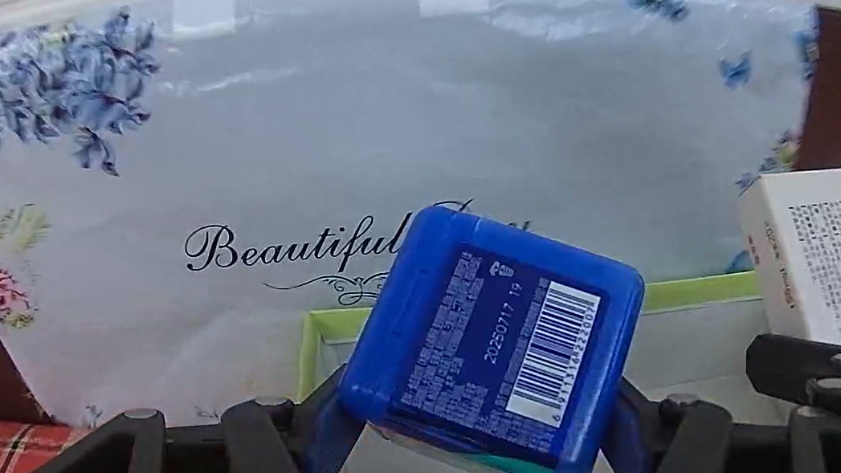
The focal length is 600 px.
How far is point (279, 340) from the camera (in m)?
0.314
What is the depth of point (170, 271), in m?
0.281
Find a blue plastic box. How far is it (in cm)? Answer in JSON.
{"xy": [495, 340], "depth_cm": 12.0}
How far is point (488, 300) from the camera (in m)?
0.123
